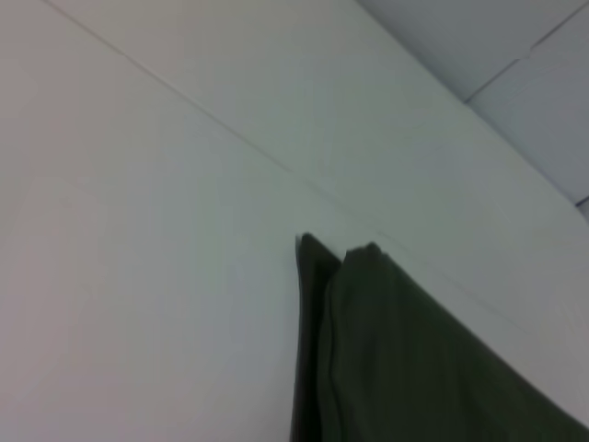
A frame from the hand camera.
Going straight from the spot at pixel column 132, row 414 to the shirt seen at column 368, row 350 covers 5.9in.
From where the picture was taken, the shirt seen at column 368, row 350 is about 12.1in away.
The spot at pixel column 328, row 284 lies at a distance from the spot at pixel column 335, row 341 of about 1.6in.
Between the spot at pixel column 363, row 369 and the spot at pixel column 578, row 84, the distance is 33.9in.
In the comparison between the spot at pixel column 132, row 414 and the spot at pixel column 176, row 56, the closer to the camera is the spot at pixel column 132, row 414.
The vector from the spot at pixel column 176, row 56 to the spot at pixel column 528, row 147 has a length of 33.5in.
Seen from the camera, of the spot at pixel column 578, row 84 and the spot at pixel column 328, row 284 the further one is the spot at pixel column 578, row 84.
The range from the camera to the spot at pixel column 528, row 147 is 41.0in.
